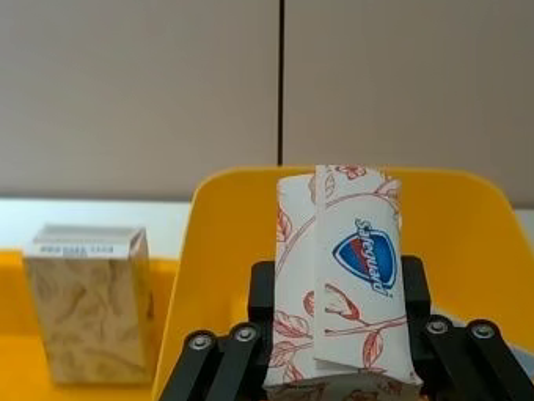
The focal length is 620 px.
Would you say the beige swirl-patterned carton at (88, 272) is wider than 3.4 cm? yes
